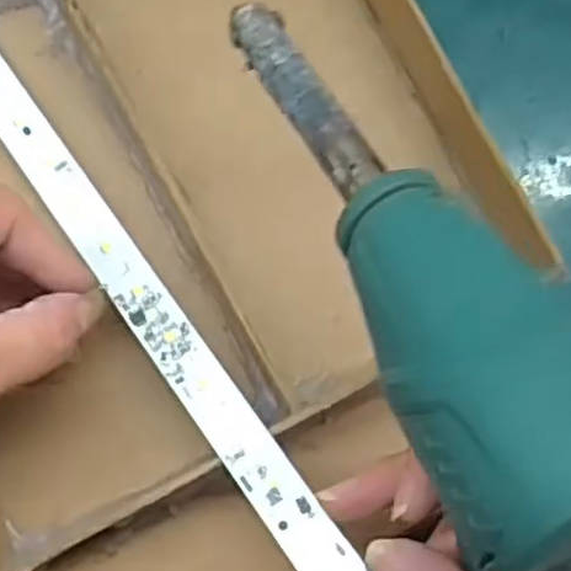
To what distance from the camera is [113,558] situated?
0.298 meters

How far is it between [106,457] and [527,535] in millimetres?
188

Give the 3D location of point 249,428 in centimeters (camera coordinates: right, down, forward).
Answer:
(-1.2, 4.7, 27.6)

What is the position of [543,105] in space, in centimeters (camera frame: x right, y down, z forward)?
(10.2, -7.1, 34.7)

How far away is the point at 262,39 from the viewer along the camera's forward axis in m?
0.236

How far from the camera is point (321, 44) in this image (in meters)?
0.341

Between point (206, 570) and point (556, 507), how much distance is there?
184mm

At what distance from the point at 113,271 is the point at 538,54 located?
0.626 feet

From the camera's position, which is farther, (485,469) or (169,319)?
(169,319)

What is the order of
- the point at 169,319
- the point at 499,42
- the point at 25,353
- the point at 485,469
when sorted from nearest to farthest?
the point at 485,469, the point at 25,353, the point at 169,319, the point at 499,42

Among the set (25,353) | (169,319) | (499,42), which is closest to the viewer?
(25,353)

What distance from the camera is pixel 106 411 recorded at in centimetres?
30.1

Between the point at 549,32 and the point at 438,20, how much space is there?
46 mm

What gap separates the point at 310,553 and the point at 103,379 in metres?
0.096

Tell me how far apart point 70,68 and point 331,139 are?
159 mm

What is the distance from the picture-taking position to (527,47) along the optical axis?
352mm

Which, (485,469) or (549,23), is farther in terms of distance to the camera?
(549,23)

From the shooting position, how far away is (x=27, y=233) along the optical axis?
25.1cm

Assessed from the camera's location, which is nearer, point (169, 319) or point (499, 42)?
point (169, 319)

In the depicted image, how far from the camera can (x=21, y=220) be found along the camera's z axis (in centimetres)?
24.8

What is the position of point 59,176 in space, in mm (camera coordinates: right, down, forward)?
(-81, -39, 308)

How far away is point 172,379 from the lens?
0.927 ft

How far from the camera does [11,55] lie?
0.327 m
